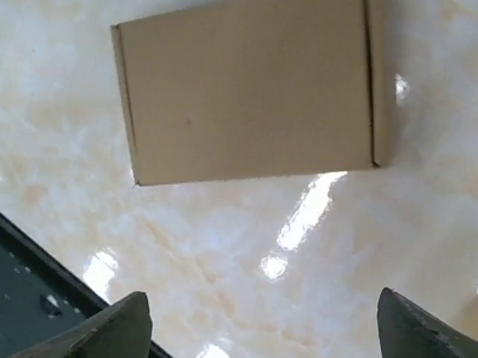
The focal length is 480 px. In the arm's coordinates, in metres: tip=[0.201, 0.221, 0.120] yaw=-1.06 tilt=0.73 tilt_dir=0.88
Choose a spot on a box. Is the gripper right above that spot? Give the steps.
Box: at (265, 84)
Going straight down, the gripper lands at: (332, 235)
Offset right in the picture ≈ -0.028 m
Offset up in the picture ≈ 0.075 m
Picture right, in the arm's axes = (cos(yaw), sin(yaw)) = (cos(-1.06), sin(-1.06)) = (0.489, -0.872)
Picture up, in the arm's axes = (-sin(yaw), cos(yaw)) = (0.872, 0.489)
Move = offset right × picture right + offset up × picture up = -0.028 × (0.489, -0.872) + 0.075 × (0.872, 0.489) = (0.052, 0.061) m
Goal = tip + move = (0.201, 0.221) + (0.052, 0.061) = (0.253, 0.282) m
Length of the move = √(0.052² + 0.061²) = 0.080 m
Lined up (within 0.02 m)? 0.080 ≥ 0.02, so no
